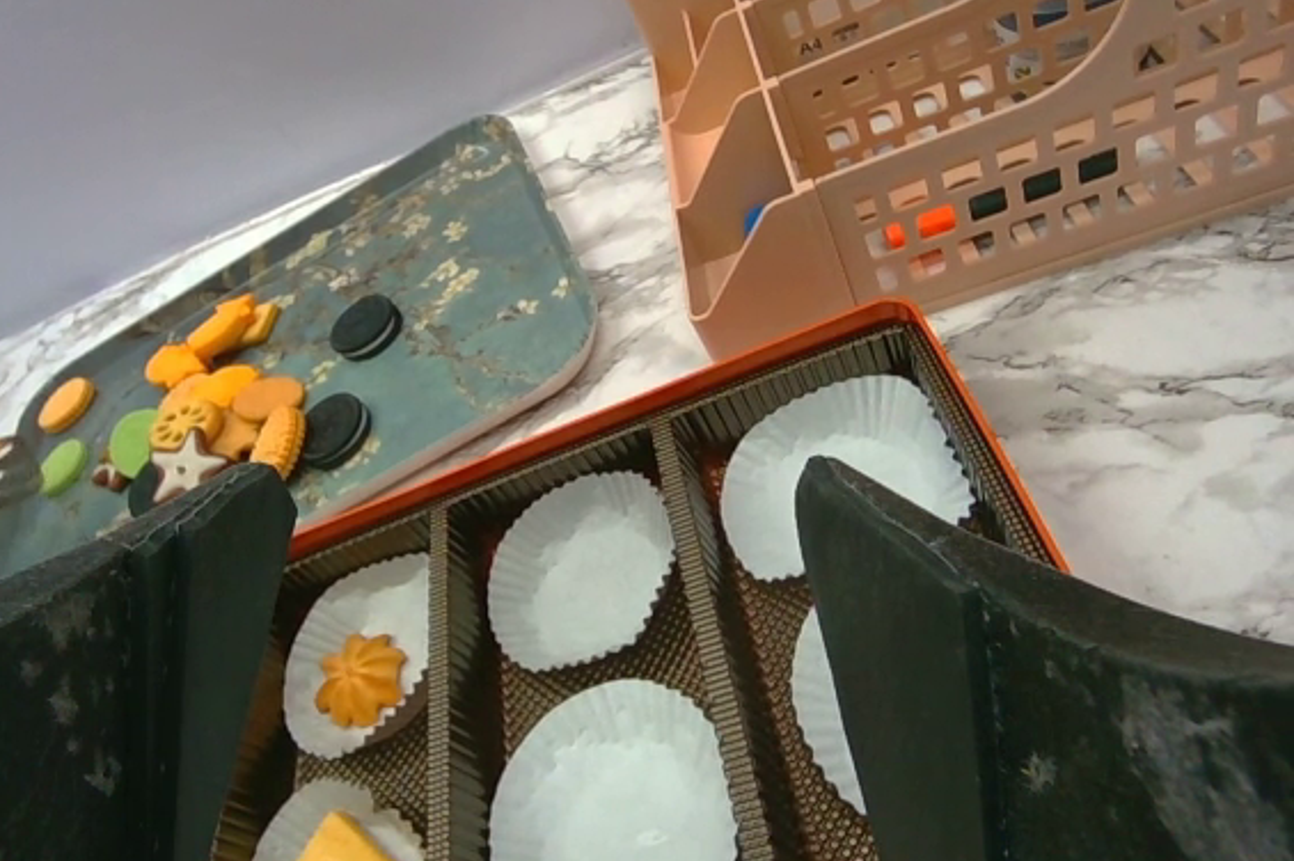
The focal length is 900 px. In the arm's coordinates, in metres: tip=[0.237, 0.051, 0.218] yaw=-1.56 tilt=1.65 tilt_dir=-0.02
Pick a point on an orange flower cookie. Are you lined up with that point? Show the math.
Orange flower cookie: at (360, 690)
Where the gripper would land if lowered straight down: (837, 839)
Gap right in the picture ≈ -0.186 m
Gap up in the picture ≈ 0.083 m
Picture right, in the arm's axes = (cos(yaw), sin(yaw)) = (cos(-1.56), sin(-1.56)) = (0.011, -1.000)
Picture up, in the arm's axes = (-sin(yaw), cos(yaw)) = (1.000, 0.011)
Move = gap right × picture right + gap up × picture up = -0.186 × (0.011, -1.000) + 0.083 × (1.000, 0.011) = (0.081, 0.187) m
Goal = tip + move = (0.237, 0.051) + (0.081, 0.187) = (0.318, 0.238) m
Distance to move = √(0.081² + 0.187²) = 0.204 m
Lined up (within 0.02 m)? 0.204 ≥ 0.02, so no
